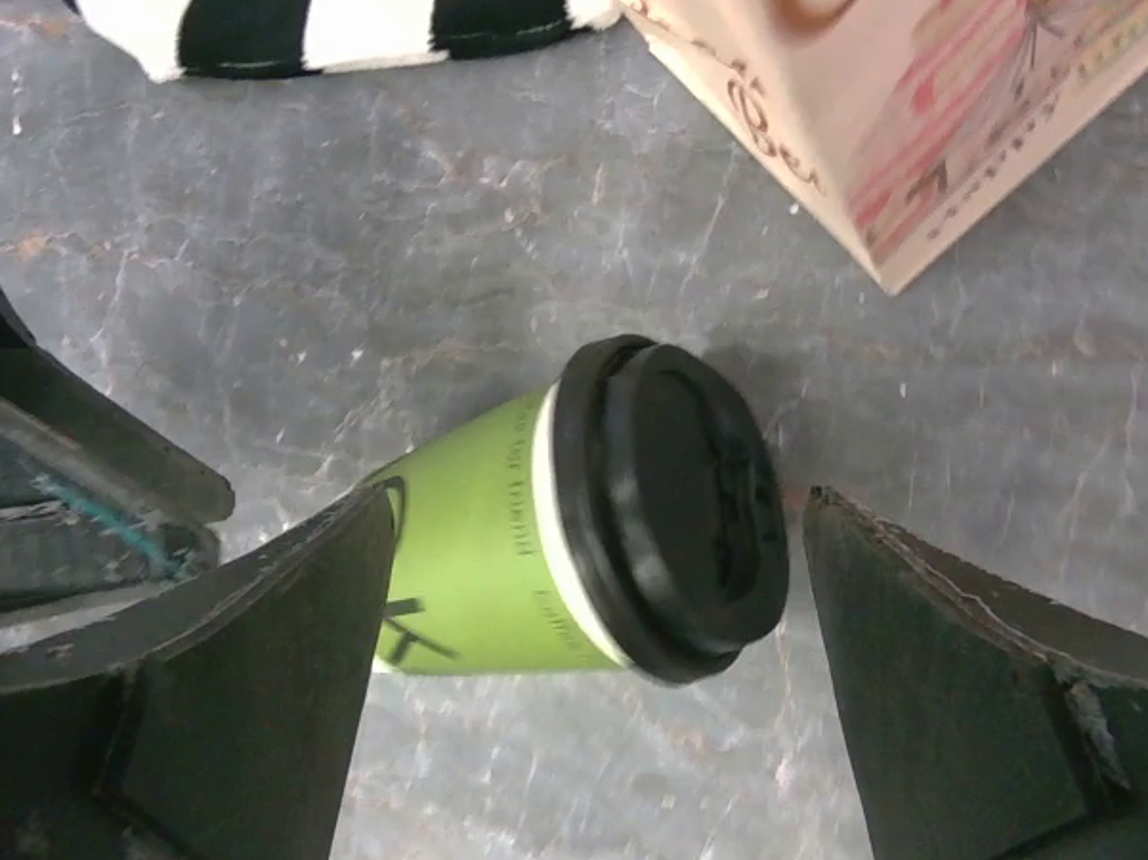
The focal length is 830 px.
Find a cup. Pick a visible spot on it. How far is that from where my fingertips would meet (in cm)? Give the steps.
Where the fingertips would meet: at (596, 503), depth ≈ 15.0 cm
Cup: at (499, 562), depth ≈ 19.2 cm
Forward = object depth − fingertip depth = 19.2 − 15.0 = 4.2 cm
Right of the fingertips ≈ -2.3 cm
Down from the fingertips ≈ 1.9 cm
Total distance = √(forward² + right² + down²) = √(4.2² + (-2.3)² + 1.9²) = 5.2 cm
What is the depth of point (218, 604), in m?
0.091
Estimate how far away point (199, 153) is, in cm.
33.9
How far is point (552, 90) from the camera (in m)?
0.280
